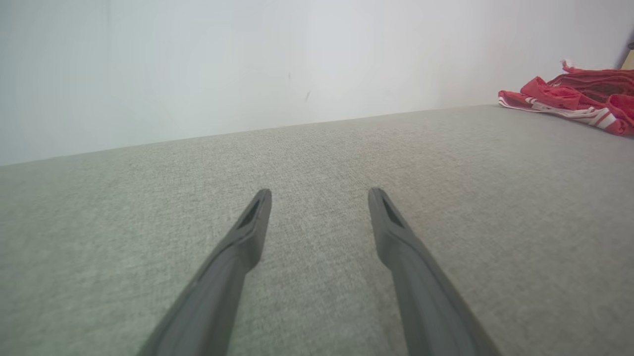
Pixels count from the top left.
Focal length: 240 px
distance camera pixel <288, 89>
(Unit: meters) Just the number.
0.446
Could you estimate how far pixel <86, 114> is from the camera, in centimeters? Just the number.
34.5
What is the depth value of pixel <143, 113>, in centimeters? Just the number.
37.5
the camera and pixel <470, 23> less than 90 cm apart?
Yes
